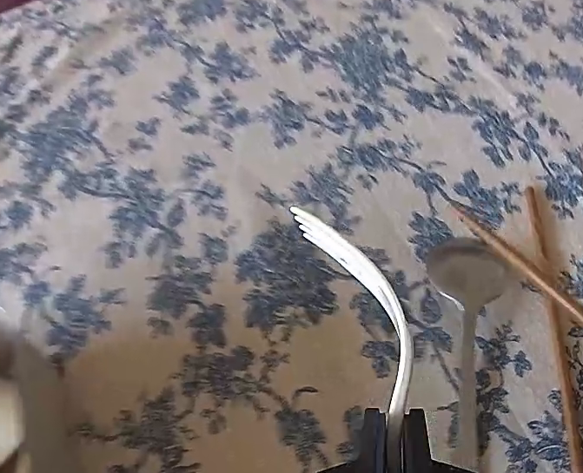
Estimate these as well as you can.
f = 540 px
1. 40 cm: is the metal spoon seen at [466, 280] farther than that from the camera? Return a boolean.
false
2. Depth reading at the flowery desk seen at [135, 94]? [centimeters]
37.9
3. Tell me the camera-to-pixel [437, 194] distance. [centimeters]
29.7
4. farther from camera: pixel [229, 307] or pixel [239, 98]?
pixel [239, 98]
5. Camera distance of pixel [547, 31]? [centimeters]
41.8
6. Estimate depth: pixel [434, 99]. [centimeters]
35.0
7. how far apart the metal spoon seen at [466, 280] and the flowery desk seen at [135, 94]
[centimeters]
27.1
